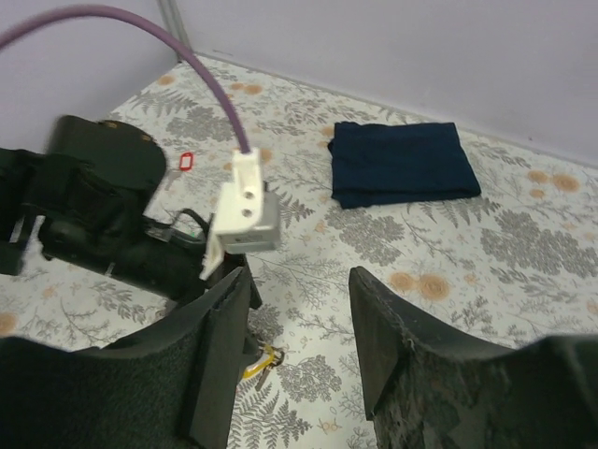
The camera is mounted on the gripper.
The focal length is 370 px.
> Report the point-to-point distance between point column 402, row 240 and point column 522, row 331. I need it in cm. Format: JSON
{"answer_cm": 18.6}
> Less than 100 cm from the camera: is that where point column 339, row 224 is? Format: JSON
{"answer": true}
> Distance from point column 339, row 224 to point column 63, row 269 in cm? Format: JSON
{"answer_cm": 41.3}
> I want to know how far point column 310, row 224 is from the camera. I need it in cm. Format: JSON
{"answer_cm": 55.5}
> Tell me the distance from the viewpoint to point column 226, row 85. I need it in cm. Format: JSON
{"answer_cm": 80.5}
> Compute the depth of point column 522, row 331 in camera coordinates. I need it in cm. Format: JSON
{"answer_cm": 43.7}
